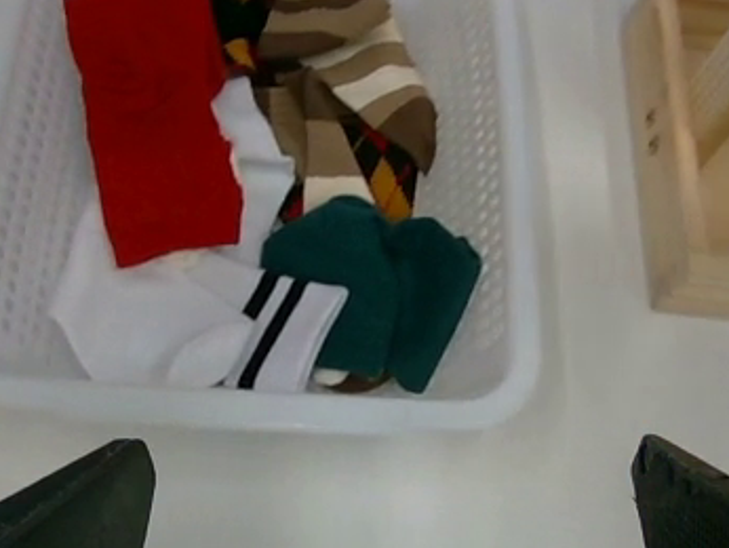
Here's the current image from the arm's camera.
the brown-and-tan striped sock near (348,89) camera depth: 50 cm
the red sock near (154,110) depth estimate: 46 cm
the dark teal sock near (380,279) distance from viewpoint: 43 cm
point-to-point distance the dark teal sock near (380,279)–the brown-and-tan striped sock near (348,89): 13 cm
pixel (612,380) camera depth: 48 cm
